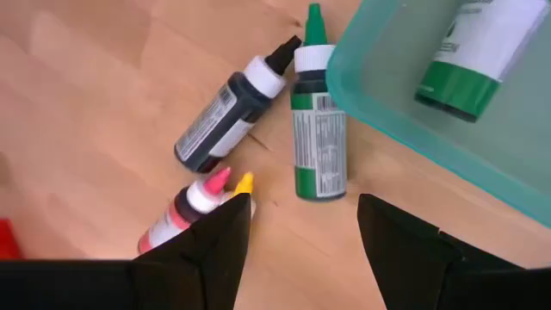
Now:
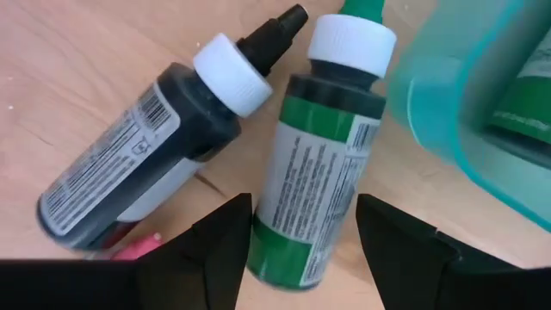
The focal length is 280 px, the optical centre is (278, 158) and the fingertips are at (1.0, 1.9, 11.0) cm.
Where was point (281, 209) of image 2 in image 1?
[296, 152]
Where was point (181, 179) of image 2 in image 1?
[240, 133]
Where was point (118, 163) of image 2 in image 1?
[209, 122]
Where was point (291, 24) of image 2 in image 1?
[291, 46]
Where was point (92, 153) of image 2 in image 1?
[198, 119]
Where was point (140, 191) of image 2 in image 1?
[219, 137]
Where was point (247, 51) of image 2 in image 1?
[270, 62]
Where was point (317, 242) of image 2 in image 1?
[318, 167]
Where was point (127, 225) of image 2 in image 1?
[215, 158]
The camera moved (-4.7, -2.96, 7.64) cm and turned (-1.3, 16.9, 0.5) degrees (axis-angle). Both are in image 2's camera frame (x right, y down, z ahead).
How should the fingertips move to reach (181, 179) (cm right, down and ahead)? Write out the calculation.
Match in image 1: (240, 133)
Lens distortion: small
With the camera's turn undone = (240, 133) rotated by (1.3, -16.9, -0.5) degrees = (149, 125)
Disparity in y = 125 - 179 = -54 px
Pixels from centre = 125 - 158 = -33 px
Depth = (focal length * move down - pixels from centre * move ahead) / disparity = (280 * (-2.96) - (-33) * 7.64) / (-54) = (-828.8 - (-252.12)) / (-54) = -576.68 / (-54) = 10.7 cm
Right of the camera = (x - centre x) * depth / focal length = (181 - 278) * 10.7 / 280 = -3.7 cm
Down from the camera = (y - centre y) * depth / focal length = (179 - 158) * 10.7 / 280 = 0.8 cm
From the fingertips = (right, down, depth) - fingertips = (-3.7, 0.8, 10.7) - (1.0, 1.9, 11.0) = (-4.7, -1.1, -0.3) cm
Between the fingers? maybe
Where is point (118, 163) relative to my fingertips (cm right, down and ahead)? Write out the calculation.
Match in image 1: (209, 122)
Lens distortion: small
With the camera's turn undone = (209, 122) rotated by (1.3, -16.9, -0.5) degrees = (111, 111)
Disparity in y = 111 - 163 = -52 px
Pixels from centre = 111 - 158 = -47 px
Depth = (focal length * move down - pixels from centre * move ahead) / disparity = (280 * (-2.96) - (-47) * 7.64) / (-52) = (-828.8 - (-359.08)) / (-52) = -469.72 / (-52) = 9.0 cm
Right of the camera = (x - centre x) * depth / focal length = (118 - 278) * 9.0 / 280 = -5.1 cm
Down from the camera = (y - centre y) * depth / focal length = (163 - 158) * 9.0 / 280 = 0.2 cm
From the fingertips = (right, down, depth) - fingertips = (-5.1, 0.2, 9.0) - (1.0, 1.9, 11.0) = (-6.1, -1.7, -2.0) cm
Between the fingers? no
